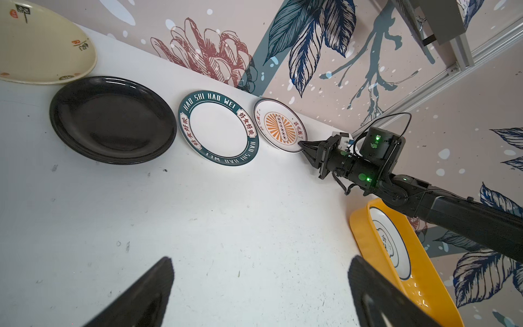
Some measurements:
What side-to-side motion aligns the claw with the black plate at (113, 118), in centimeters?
left: 21.5cm
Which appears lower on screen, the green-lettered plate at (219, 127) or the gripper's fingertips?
the gripper's fingertips
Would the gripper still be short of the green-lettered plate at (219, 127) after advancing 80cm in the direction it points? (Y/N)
N
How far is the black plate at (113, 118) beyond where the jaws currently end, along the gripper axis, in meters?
0.210m
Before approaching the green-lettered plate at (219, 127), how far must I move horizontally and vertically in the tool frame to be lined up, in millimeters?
left: 84mm, down: 33mm
